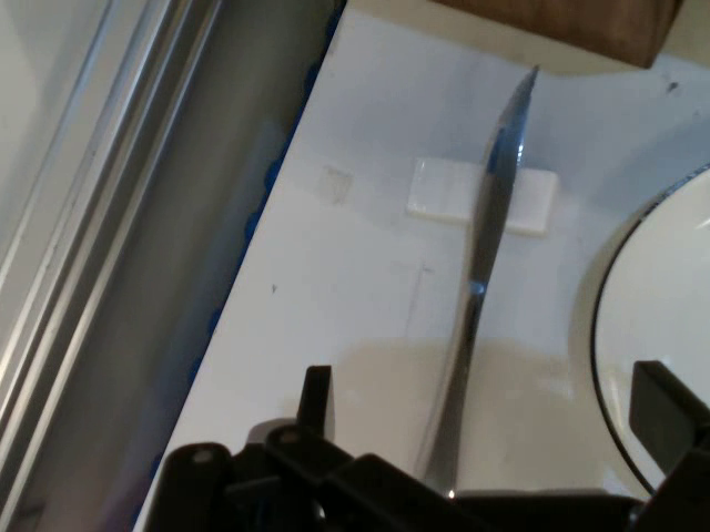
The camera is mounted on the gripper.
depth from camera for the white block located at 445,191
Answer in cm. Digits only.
35.2
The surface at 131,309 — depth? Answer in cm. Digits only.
54.2
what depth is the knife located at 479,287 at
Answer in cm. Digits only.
35.3
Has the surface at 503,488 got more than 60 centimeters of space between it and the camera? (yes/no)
No
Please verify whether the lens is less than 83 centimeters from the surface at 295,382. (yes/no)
Yes
